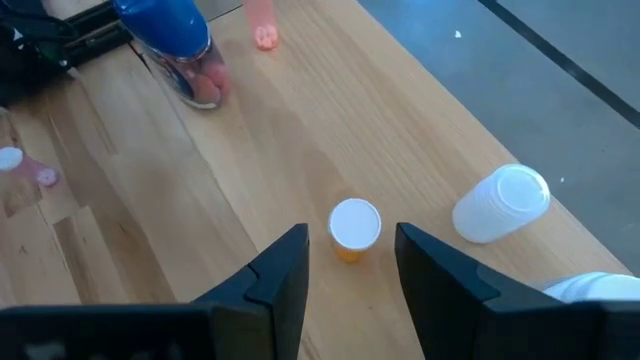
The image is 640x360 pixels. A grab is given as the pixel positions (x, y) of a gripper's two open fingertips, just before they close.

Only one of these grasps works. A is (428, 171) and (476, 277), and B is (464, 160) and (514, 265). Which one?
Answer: B

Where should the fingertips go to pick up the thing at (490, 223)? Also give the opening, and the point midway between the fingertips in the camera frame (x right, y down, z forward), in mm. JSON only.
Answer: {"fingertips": [[465, 172], [523, 247]], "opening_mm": 54, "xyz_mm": [102, 16, 197]}

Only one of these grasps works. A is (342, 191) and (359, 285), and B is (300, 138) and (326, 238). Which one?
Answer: A

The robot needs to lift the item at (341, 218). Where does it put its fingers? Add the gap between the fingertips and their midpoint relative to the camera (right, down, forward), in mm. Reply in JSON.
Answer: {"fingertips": [[312, 225], [391, 246]], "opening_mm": 48, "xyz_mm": [15, 32, 192]}

